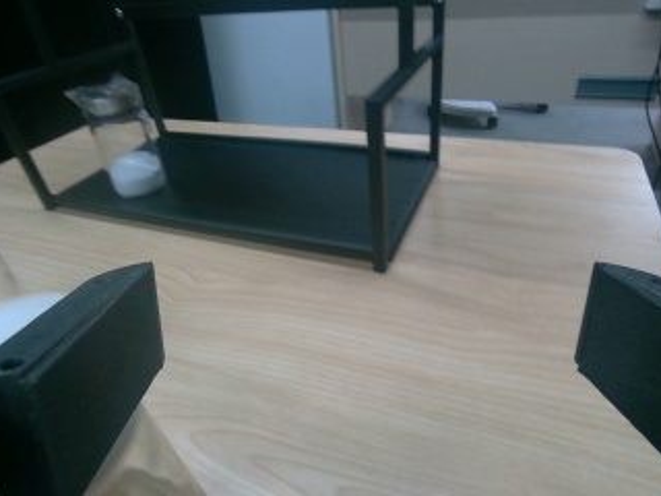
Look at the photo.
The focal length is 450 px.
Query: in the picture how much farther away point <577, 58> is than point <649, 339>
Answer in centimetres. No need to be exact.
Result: 137
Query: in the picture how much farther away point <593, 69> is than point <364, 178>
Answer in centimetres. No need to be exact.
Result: 94
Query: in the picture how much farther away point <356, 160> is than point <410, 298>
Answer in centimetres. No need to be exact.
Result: 20
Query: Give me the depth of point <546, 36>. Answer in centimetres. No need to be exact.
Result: 144
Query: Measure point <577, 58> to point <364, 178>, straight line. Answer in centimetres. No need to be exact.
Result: 132
